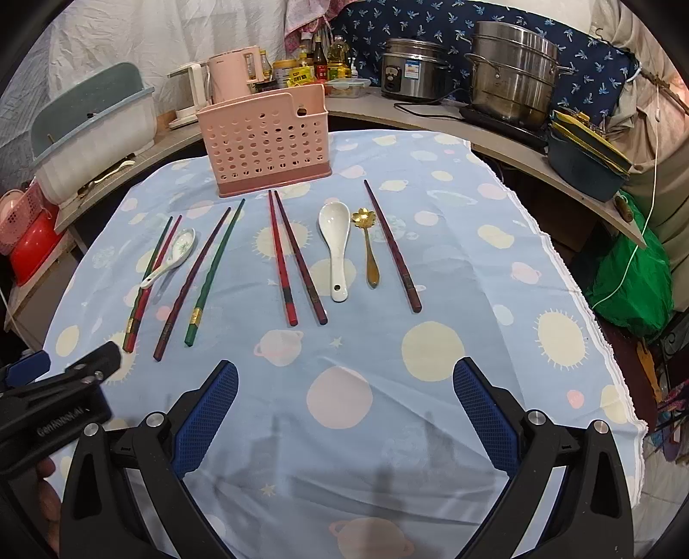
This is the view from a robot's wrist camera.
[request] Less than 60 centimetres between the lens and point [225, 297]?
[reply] Yes
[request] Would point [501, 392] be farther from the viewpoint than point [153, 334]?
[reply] No
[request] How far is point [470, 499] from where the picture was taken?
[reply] Roughly 12.3 centimetres
